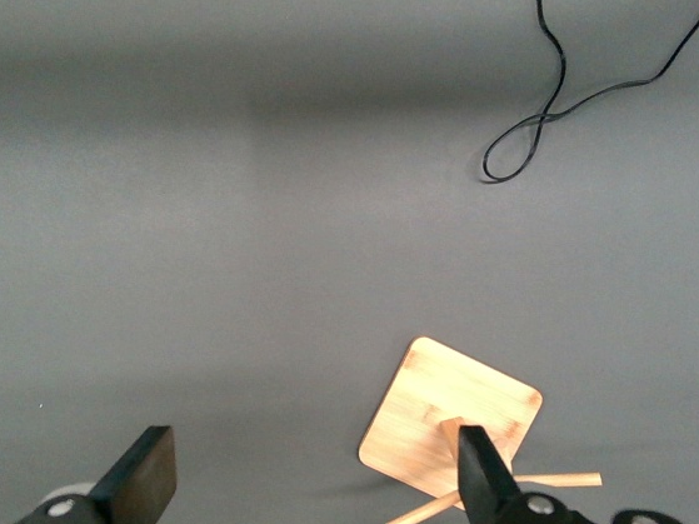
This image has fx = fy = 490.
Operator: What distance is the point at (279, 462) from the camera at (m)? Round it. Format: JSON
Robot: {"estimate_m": 0.55}
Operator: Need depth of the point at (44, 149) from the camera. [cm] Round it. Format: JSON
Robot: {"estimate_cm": 53}
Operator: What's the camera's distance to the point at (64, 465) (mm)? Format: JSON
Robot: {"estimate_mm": 551}
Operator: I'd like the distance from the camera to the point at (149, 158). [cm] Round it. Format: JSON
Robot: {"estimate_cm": 54}
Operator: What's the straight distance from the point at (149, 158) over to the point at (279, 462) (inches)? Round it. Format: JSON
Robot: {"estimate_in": 15}
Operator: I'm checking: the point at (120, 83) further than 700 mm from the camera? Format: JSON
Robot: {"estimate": false}
